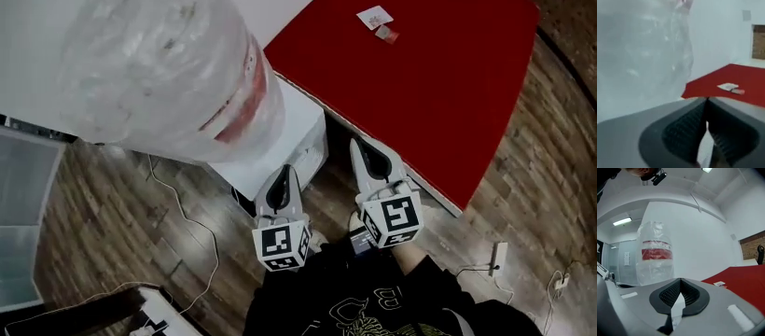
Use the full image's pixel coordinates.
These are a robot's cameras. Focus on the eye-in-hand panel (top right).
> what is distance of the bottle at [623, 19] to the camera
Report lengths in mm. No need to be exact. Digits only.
107
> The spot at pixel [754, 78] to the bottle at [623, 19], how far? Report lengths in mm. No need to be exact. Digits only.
900
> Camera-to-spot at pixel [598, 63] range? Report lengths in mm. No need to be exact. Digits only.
119
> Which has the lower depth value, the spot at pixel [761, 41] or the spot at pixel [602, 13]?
spot at pixel [602, 13]
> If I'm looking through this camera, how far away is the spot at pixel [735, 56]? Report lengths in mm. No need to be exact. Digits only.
1548
